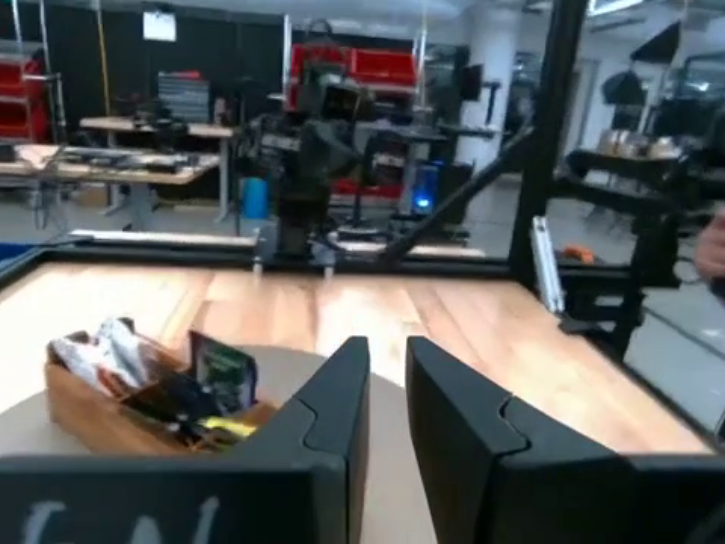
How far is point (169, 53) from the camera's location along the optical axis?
3920 millimetres

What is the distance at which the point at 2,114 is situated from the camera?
12.074 ft

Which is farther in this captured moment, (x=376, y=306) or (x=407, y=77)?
(x=407, y=77)

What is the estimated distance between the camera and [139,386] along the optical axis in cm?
33.4

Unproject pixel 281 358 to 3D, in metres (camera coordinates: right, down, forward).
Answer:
(-0.082, 0.088, 0.493)

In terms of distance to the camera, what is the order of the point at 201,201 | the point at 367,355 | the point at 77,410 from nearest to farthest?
the point at 367,355, the point at 77,410, the point at 201,201

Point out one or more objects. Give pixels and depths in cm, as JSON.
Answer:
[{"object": "tea", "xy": [219, 375], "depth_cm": 34.5}, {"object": "wooden tray", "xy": [98, 420], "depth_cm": 32.5}]

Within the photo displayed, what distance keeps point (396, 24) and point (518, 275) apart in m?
3.908

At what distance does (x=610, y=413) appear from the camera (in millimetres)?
458

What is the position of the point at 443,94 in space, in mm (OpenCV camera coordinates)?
(643, -1419, 3940)

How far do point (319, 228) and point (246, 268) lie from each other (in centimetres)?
12.7

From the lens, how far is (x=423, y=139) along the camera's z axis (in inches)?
147.56

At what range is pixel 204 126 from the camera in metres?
3.720

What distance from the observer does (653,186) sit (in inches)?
30.09

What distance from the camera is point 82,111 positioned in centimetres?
393.8

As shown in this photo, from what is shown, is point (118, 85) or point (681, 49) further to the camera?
point (681, 49)

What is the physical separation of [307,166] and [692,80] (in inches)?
196.56

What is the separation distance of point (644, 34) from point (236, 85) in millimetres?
3589
